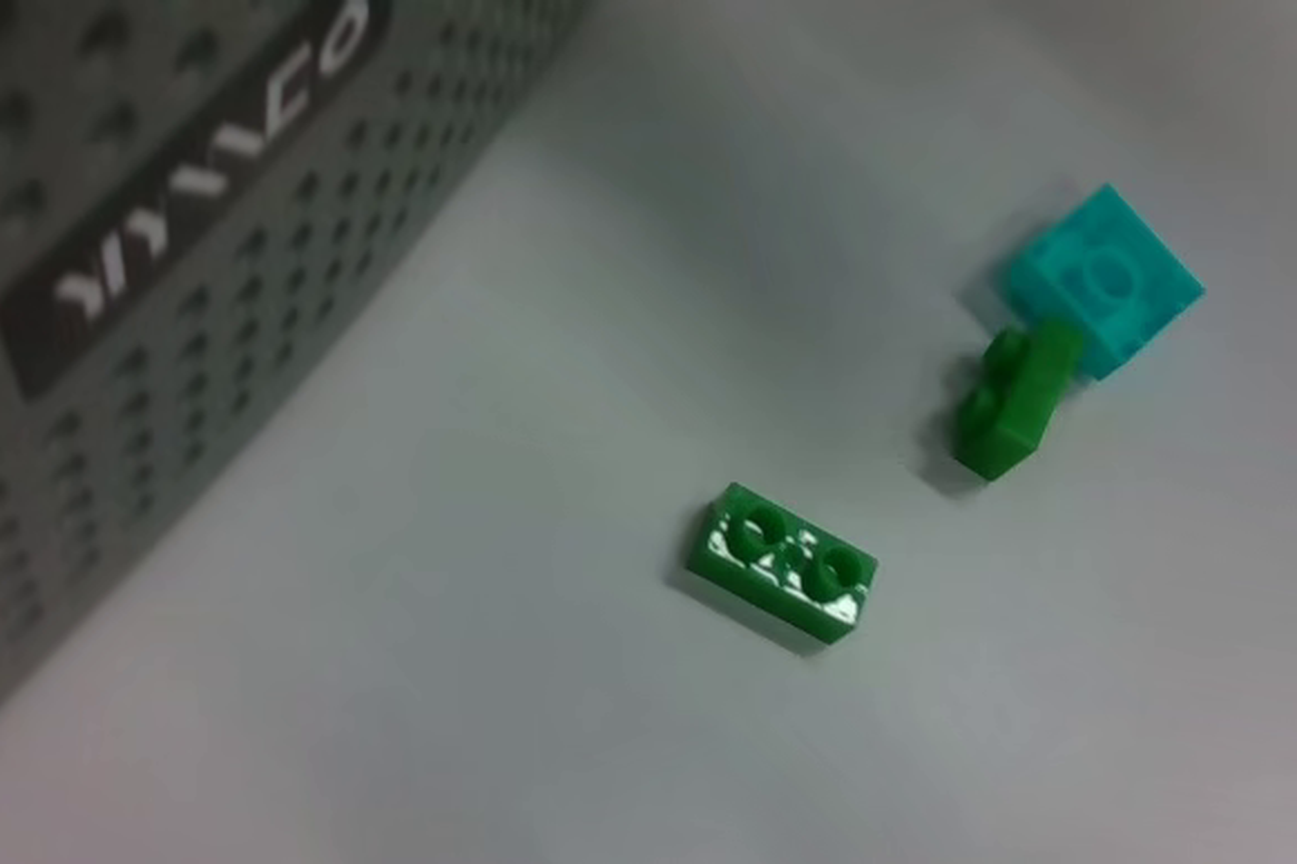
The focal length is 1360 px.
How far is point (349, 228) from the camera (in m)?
0.188
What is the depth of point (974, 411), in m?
0.266
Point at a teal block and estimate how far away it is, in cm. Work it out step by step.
Location: (1101, 273)
Endpoints: (1049, 232), (1149, 341)
Span in the image = √((1149 - 1049)² + (341 - 232)²) = 148 px
Actual span ≈ 3.1 cm
Distance = focal length × actual span / span in the image = 1360 × 3.1 / 148 = 28.5 cm
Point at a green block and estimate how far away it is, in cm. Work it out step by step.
Location: (757, 552)
Endpoints: (706, 523), (863, 609)
Span in the image = √((863 - 706)² + (609 - 523)²) = 179 px
Actual span ≈ 3.2 cm
Distance = focal length × actual span / span in the image = 1360 × 3.2 / 179 = 24.3 cm
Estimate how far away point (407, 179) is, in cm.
20.1
